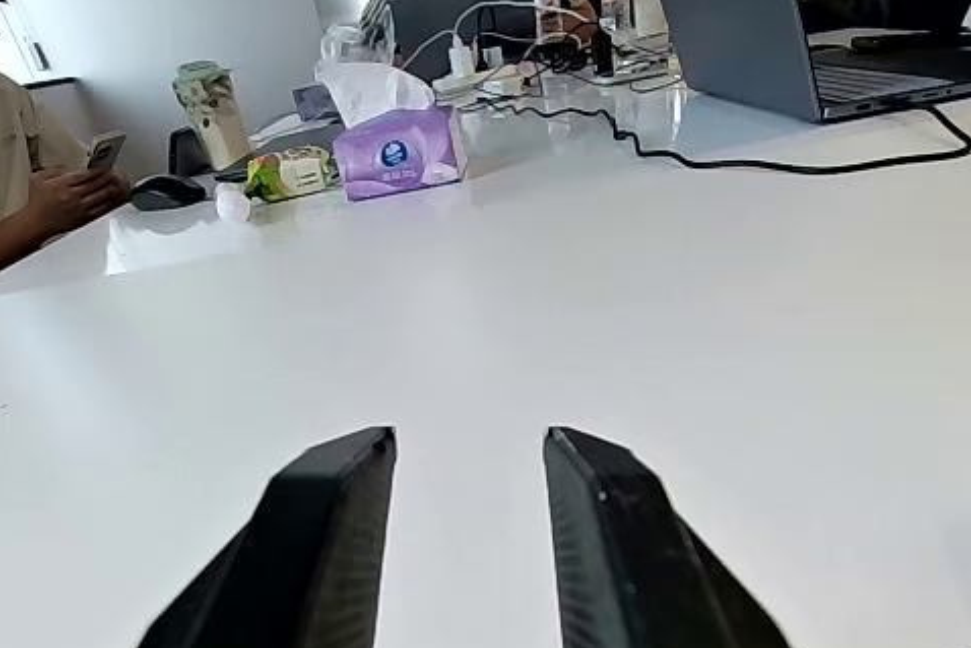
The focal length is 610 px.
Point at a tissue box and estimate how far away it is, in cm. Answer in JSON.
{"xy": [399, 151], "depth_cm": 63.9}
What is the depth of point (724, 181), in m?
0.469
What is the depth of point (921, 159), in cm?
42.5
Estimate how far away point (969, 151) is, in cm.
42.2
